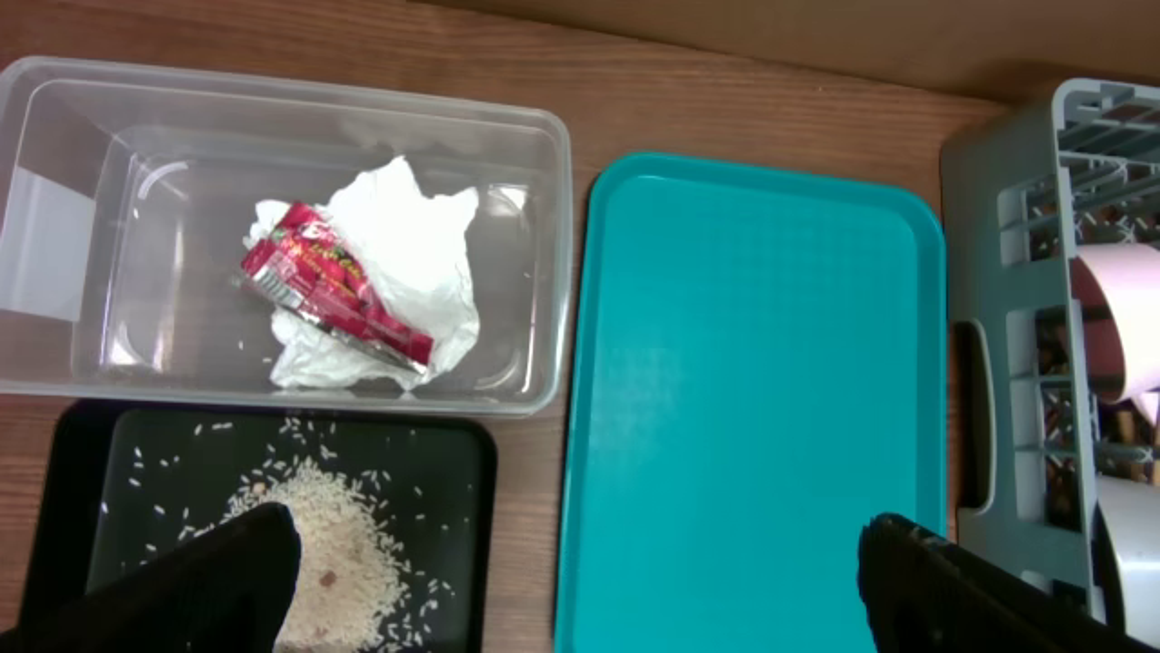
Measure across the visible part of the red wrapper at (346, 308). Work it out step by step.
Actual size ≈ 11.7 cm
Edge pixels: (270, 236), (404, 364)
Apparent size = √((404 − 270)² + (364 − 236)²) = 185 px
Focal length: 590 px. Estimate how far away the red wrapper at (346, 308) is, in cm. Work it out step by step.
Distance = focal length × actual size / apparent size = 590 × 11.7 / 185 = 37.3 cm
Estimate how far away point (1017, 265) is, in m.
0.443
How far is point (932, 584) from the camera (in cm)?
7.7
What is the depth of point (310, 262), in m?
0.380
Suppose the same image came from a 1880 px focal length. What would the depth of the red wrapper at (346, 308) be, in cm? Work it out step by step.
Distance = focal length × actual size / apparent size = 1880 × 11.7 / 185 = 118.9 cm
